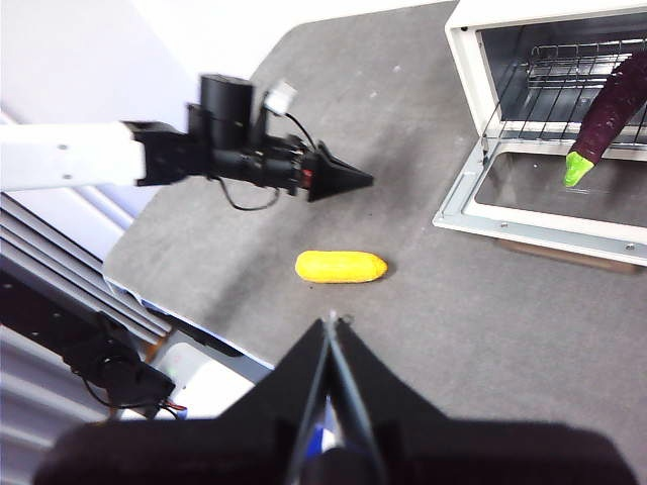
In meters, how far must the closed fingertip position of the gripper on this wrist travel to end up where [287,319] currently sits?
0.507

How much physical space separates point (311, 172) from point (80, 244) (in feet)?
4.259

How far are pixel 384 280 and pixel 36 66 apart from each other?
126.3 centimetres

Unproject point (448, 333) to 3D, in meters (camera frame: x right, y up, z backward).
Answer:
(0.131, -0.104, -0.511)

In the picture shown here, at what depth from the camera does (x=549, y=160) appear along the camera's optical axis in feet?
1.905

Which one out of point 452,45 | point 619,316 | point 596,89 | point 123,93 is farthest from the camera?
point 123,93

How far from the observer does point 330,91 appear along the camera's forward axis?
0.903 meters

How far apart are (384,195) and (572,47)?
30.8cm

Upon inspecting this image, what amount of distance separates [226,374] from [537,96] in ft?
1.851

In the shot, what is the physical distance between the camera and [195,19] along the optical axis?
4.316 feet

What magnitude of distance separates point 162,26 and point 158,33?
2.27 inches

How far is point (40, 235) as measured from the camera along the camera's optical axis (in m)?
1.425

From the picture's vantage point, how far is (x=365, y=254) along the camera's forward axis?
0.589 m

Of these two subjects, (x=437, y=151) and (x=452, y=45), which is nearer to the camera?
(x=452, y=45)

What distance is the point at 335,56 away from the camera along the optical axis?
972 mm

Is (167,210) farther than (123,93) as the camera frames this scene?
No

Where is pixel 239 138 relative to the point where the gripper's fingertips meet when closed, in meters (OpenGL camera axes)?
(-0.097, 0.134, -0.346)

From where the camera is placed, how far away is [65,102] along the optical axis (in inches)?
53.68

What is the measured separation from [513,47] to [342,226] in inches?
12.72

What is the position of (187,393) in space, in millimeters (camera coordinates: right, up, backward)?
(-202, -214, -642)

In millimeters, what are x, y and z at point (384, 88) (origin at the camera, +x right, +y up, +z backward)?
(96, 277, -827)

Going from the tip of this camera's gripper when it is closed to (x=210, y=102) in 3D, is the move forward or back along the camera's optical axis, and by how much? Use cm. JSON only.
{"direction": "forward", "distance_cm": 32.2}

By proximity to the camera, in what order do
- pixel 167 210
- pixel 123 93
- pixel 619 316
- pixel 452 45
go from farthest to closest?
pixel 123 93, pixel 167 210, pixel 452 45, pixel 619 316

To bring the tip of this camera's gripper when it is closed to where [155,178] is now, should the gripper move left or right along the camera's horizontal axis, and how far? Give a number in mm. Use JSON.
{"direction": "left", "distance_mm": 176}

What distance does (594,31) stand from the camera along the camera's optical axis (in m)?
0.566

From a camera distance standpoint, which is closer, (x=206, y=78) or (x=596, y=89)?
(x=206, y=78)

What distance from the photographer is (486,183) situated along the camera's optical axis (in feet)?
1.984
